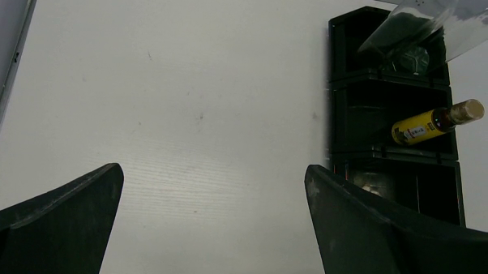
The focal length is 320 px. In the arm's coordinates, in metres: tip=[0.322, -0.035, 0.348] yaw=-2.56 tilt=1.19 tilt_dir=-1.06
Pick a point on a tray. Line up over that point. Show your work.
Tray: pixel (342, 96)
Going straight down, the gripper lands at: (183, 210)
Offset right in the picture ≈ 0.239 m
Offset up in the picture ≈ 0.177 m
Picture right, in the arm's axes = (cos(yaw), sin(yaw)) = (cos(-2.56), sin(-2.56)) = (-0.836, -0.549)
Picture up, in the arm's axes = (-sin(yaw), cos(yaw)) = (0.549, -0.836)
Move = offset right * picture right + offset up * picture up = 0.239 * (-0.836, -0.549) + 0.177 * (0.549, -0.836) = (-0.103, -0.279) m
Target = tip + move = (0.322, -0.035) + (-0.103, -0.279) = (0.219, -0.314) m
Length of the move = sqrt((-0.103)^2 + (-0.279)^2) = 0.297 m
Lined up before moving (within 0.02 m)? 0.297 >= 0.02, so no
